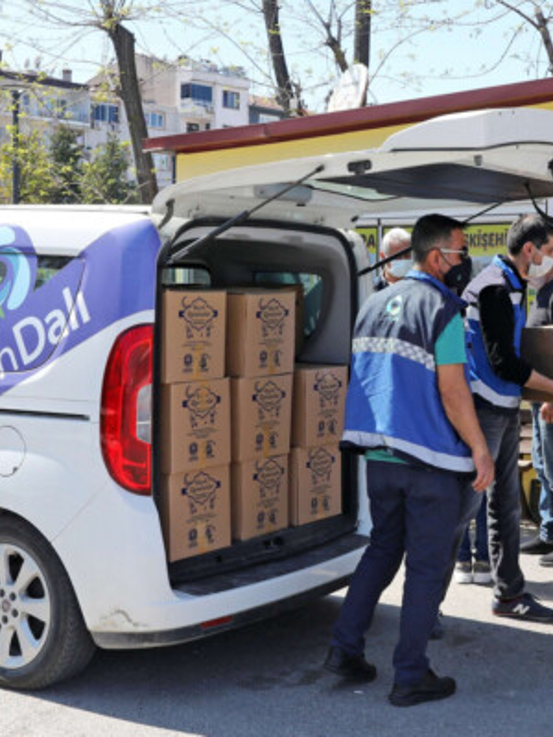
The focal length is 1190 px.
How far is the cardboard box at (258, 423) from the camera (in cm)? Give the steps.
Edge pixels: (260, 377), (260, 457)
Physical size ≈ 34.4 cm
Size in the image = 457 - 377 = 80 px
Distance from the camera = focal length · physical size / size in the image = 1190 · 34.4 / 80 = 511.7 cm
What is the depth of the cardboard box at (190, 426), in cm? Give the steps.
Edge pixels: (195, 381), (195, 469)
Physical size ≈ 34.9 cm
Size in the image = 469 - 381 = 88 px
Distance from the camera = focal length · physical size / size in the image = 1190 · 34.9 / 88 = 471.9 cm
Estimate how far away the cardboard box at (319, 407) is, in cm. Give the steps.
Edge pixels: (321, 365), (317, 446)
Physical size ≈ 36.3 cm
Size in the image = √((321 - 317)² + (446 - 365)²) = 81 px
Distance from the camera = focal length · physical size / size in the image = 1190 · 36.3 / 81 = 533.3 cm
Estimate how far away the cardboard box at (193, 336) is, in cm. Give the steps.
Edge pixels: (192, 289), (192, 381)
Physical size ≈ 36.2 cm
Size in the image = 381 - 289 = 92 px
Distance from the camera = focal length · physical size / size in the image = 1190 · 36.2 / 92 = 468.2 cm
